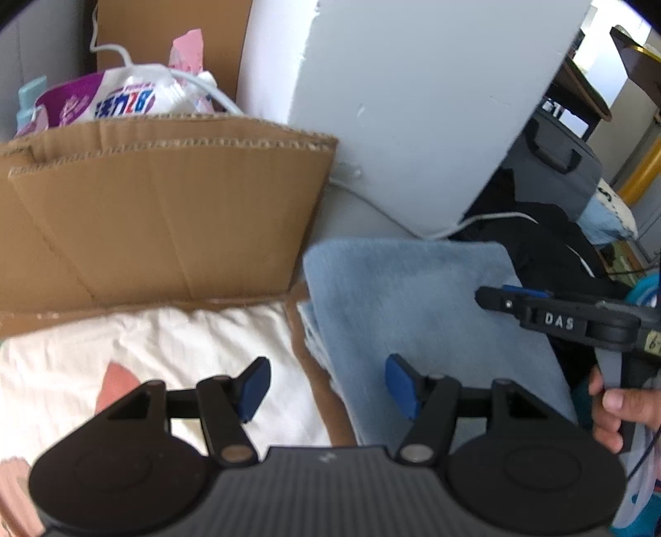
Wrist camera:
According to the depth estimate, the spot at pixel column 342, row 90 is 18.6 cm from the camera.
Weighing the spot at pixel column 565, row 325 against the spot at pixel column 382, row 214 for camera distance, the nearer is the spot at pixel column 565, row 325.
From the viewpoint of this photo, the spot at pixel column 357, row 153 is 23.8 cm away.
